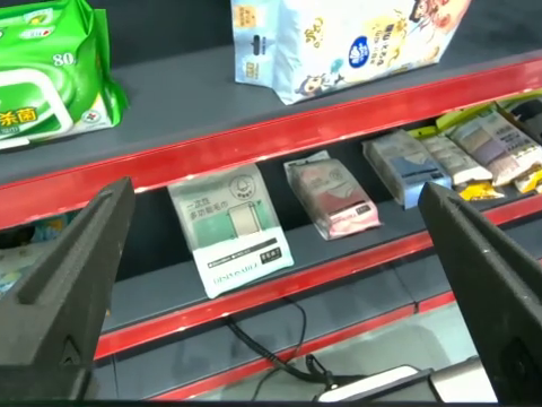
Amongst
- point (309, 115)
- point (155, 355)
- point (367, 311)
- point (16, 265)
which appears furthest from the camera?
point (367, 311)

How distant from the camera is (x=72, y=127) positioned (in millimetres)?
349

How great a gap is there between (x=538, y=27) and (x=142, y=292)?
0.745 m

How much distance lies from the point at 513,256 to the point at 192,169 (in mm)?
317

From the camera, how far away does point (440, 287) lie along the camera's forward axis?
1181 mm

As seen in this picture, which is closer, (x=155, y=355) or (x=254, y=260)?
(x=254, y=260)

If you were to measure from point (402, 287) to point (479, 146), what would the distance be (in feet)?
1.571

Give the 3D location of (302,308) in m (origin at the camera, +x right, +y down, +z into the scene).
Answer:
(0.090, 0.312, 1.108)

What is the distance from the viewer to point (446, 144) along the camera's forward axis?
3.092 feet

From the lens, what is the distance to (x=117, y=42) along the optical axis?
0.475 m

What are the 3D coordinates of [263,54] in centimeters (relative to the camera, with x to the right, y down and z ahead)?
(-0.8, -15.4, 38.9)

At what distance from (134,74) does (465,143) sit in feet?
2.697

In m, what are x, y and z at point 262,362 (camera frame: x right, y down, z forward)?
(-0.025, 0.442, 1.027)

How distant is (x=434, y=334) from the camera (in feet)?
3.962

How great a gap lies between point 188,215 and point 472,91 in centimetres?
48.6

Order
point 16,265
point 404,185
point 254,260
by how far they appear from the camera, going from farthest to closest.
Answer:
point 404,185
point 254,260
point 16,265

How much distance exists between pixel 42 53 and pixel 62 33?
0.89 inches

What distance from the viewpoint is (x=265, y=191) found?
74.4cm

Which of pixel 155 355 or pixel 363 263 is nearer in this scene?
pixel 363 263

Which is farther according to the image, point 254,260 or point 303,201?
point 303,201

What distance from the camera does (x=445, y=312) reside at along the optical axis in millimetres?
1244

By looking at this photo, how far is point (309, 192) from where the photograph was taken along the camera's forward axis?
2.707ft

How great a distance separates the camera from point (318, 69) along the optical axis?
368 mm
